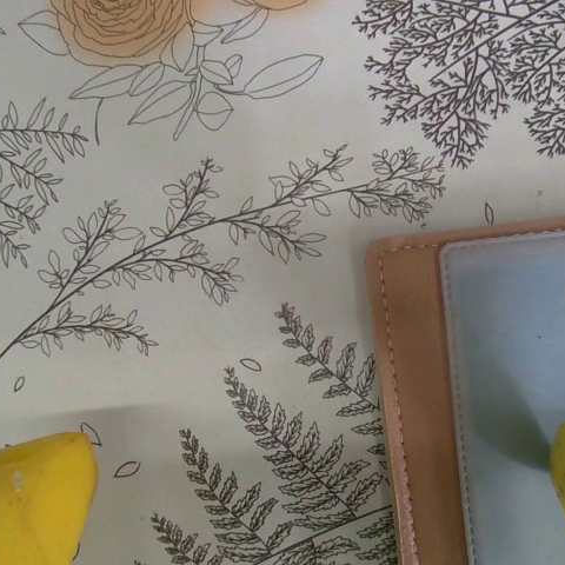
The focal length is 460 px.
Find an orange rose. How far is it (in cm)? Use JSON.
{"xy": [104, 32], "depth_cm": 11.7}
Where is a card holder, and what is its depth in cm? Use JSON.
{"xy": [429, 434], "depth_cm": 10.3}
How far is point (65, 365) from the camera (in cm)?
11.2
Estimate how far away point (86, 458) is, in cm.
9.3
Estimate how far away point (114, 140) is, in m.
0.114
